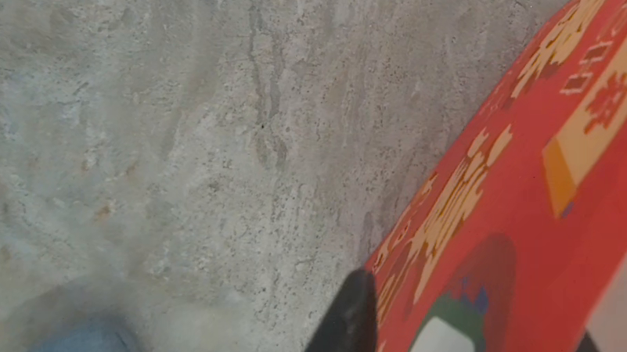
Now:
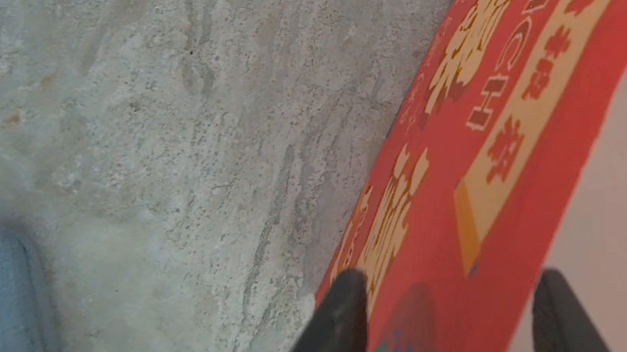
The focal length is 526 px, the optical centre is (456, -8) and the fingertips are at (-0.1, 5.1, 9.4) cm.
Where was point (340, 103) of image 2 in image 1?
[414, 163]
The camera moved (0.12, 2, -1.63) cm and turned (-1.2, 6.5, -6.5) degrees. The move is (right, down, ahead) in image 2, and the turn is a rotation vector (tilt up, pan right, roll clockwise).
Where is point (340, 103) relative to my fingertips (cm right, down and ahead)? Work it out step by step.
Same point in image 1: (414, 163)
Lens distortion: small, but non-square pixels can throw off triangulation
Depth: about 34.0 cm
Right of the camera: about -7.5 cm
Down from the camera: about 6.7 cm
Offset = (right, down, depth) - fingertips = (-7.5, 6.7, 34.0) - (-0.1, 5.1, 9.4) = (-7.4, 1.6, 24.6) cm
Between the fingers? no
